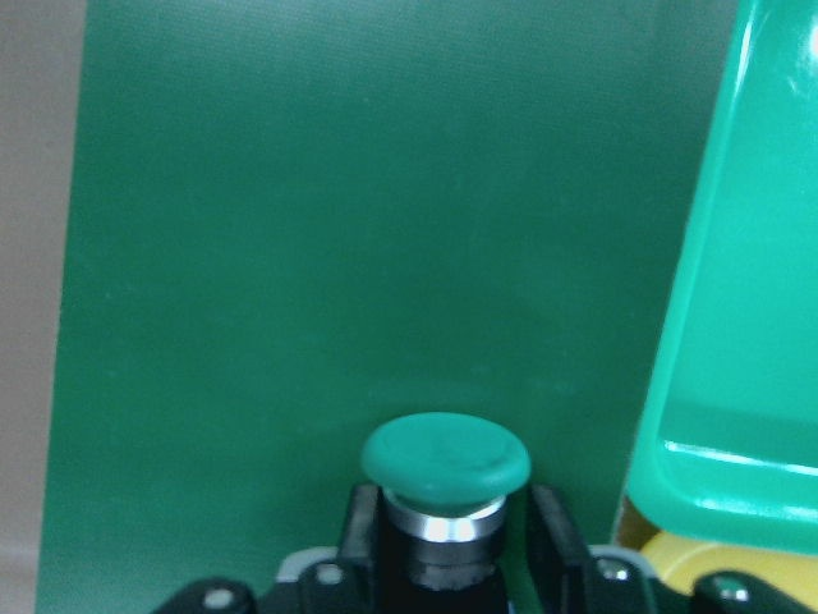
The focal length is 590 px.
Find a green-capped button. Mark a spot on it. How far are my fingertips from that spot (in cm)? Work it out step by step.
Where the fingertips would meet: pixel (455, 521), depth ≈ 16.0 cm
Green-capped button: pixel (447, 463), depth ≈ 13.6 cm
Forward = object depth − fingertip depth = 13.6 − 16.0 = -2.4 cm
Right of the fingertips ≈ -0.3 cm
Down from the fingertips ≈ -2.2 cm
Straight-line distance = √(forward² + right² + down²) = √((-2.4)² + (-0.3)² + (-2.2)²) = 3.3 cm
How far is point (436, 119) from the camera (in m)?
0.14
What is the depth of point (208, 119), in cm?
13.7
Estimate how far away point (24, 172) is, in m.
0.21
